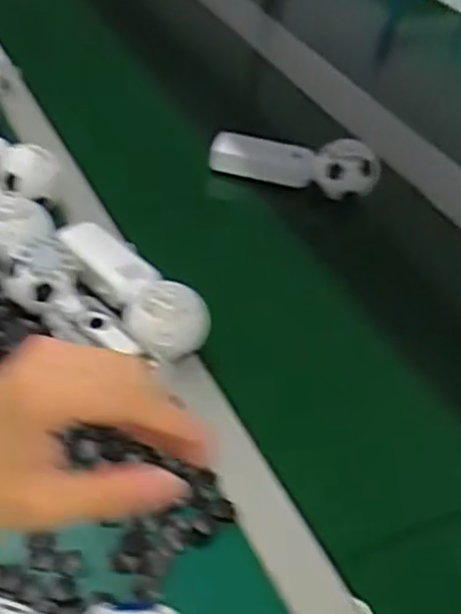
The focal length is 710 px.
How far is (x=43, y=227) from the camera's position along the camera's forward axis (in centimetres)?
61.1

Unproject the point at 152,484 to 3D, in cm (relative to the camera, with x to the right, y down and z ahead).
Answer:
(-3.4, 7.5, 28.9)

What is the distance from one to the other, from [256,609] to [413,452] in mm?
222

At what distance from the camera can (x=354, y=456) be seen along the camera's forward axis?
0.590 m

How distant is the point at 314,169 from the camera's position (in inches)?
30.98

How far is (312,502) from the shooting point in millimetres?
610

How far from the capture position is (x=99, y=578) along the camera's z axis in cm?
43.3

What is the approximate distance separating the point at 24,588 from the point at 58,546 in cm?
3.6

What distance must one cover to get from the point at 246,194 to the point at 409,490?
377 millimetres

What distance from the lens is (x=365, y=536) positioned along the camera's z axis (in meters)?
0.612

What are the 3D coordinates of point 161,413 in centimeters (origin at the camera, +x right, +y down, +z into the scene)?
(-3.0, 4.5, 28.9)

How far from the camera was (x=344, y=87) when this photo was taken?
4.646 ft

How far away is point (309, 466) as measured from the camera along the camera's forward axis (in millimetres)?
597

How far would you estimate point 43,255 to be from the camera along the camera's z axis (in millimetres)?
571

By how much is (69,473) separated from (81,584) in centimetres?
18.0

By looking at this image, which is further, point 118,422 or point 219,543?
point 219,543

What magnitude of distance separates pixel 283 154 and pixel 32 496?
1.905 feet

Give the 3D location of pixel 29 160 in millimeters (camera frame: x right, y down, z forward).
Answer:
(-196, -139, 675)

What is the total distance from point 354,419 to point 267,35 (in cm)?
90.2
